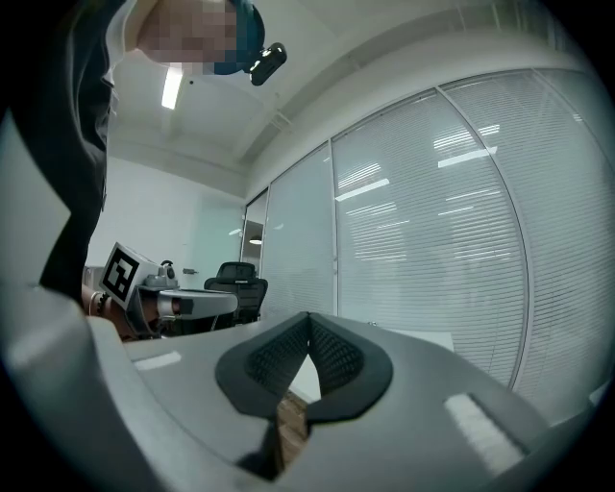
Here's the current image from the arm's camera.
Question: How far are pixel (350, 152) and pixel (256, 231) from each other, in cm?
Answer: Close to 198 centimeters.

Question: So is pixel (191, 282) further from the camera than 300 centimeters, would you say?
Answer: nope

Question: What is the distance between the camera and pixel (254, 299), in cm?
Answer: 115 centimeters.

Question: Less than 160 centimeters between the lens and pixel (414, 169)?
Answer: yep

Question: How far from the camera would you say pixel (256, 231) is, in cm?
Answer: Close to 250 centimeters.

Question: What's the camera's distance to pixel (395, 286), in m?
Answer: The depth is 0.73 meters.

